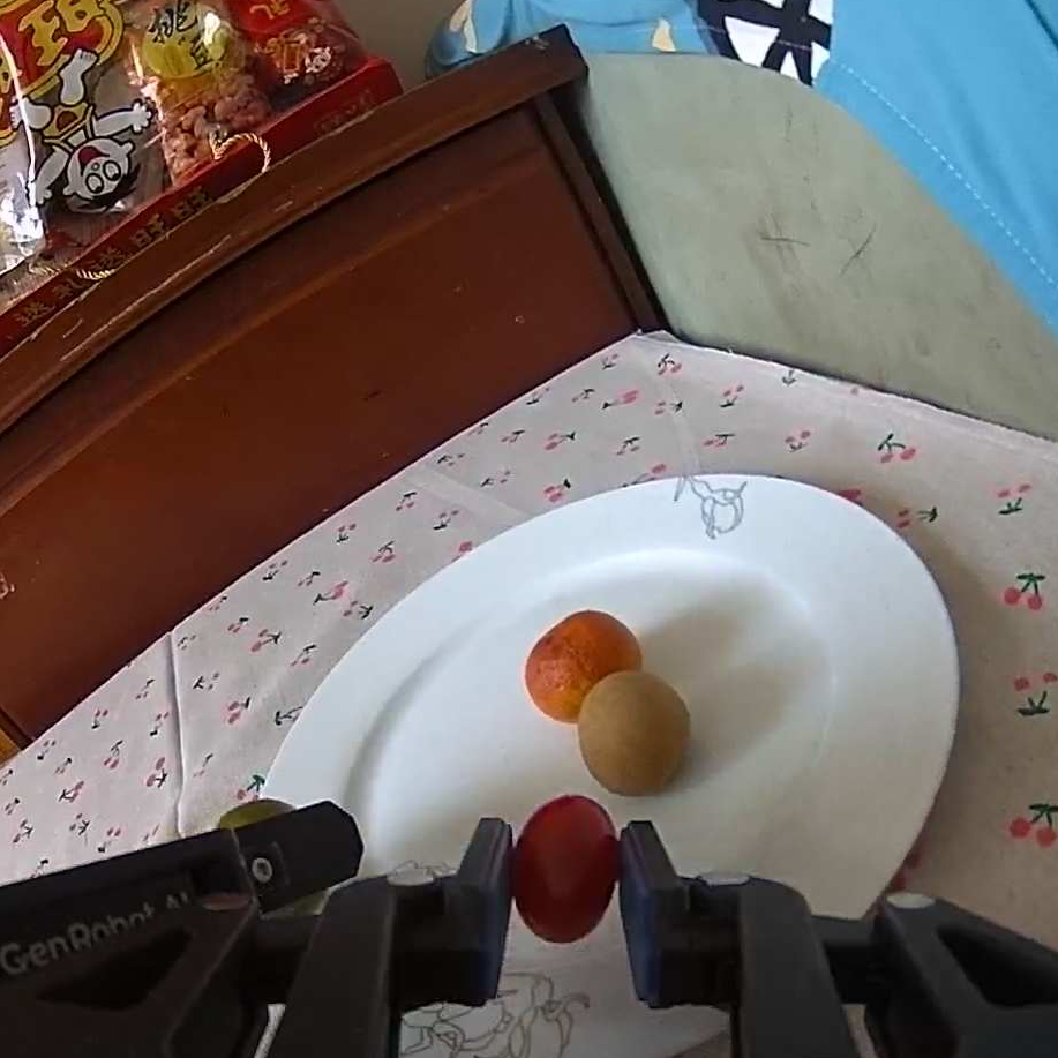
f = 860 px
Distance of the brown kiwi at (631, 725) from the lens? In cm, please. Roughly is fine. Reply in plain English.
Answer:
About 19 cm.
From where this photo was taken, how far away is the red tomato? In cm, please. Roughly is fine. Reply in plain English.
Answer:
Estimated at 14 cm.
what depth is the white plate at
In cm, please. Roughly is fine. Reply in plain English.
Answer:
The white plate sits about 22 cm away.
